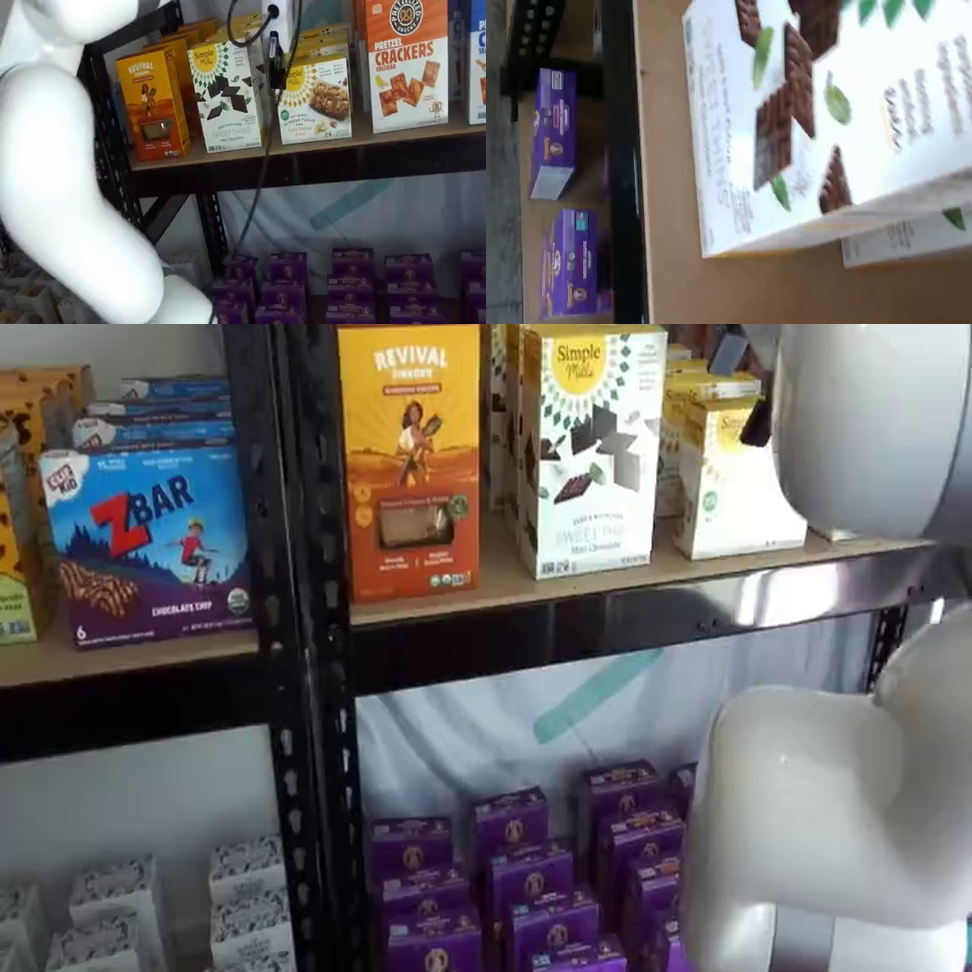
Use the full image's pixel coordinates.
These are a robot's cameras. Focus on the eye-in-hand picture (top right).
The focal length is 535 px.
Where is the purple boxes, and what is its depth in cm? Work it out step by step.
Location: (568, 262)
Edge pixels: (568, 314), (571, 208)
Size in the image = √((571 − 568)² + (314 − 208)²) = 106 px
Physical size ≈ 14.0 cm
Distance = focal length × physical size ÷ size in the image = 535 × 14.0 ÷ 106 = 70.7 cm
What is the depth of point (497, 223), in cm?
95.1
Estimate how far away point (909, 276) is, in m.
0.354
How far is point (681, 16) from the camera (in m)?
0.318
